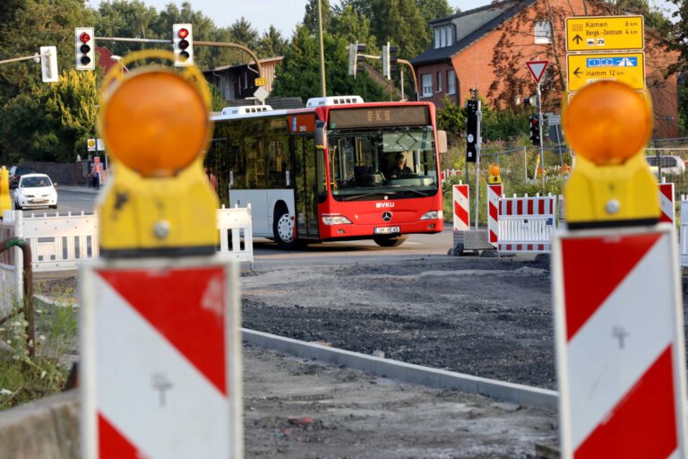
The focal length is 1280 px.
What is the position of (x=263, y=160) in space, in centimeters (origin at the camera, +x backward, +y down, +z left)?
(-2895, -155, 181)

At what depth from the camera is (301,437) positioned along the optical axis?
24.7ft

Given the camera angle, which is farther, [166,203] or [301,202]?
[301,202]

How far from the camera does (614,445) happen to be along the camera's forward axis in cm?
372

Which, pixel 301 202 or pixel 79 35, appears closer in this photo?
pixel 301 202

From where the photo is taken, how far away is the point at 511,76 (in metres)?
37.5

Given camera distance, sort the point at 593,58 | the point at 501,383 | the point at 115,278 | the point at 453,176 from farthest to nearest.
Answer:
the point at 453,176
the point at 593,58
the point at 501,383
the point at 115,278

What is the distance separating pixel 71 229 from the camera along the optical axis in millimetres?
19297

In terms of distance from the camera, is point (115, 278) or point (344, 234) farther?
point (344, 234)

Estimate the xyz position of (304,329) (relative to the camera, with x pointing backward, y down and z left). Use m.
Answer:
(-12.98, 1.01, 0.40)

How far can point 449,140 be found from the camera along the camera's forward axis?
63344 mm

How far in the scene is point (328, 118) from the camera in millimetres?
26594

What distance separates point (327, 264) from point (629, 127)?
1878 cm

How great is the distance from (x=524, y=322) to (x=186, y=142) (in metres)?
10.1

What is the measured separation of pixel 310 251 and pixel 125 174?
23873 millimetres

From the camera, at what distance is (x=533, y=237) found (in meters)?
22.9

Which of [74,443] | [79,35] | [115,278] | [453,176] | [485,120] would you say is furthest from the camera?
[485,120]

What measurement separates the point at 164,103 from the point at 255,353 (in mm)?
8454

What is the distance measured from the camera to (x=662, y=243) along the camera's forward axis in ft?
12.3

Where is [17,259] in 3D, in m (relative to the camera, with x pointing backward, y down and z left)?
(-10.14, 0.24, 2.58)

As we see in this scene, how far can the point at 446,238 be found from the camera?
30.1m

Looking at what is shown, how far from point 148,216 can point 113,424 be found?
1.76 ft

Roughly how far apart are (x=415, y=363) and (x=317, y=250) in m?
17.1
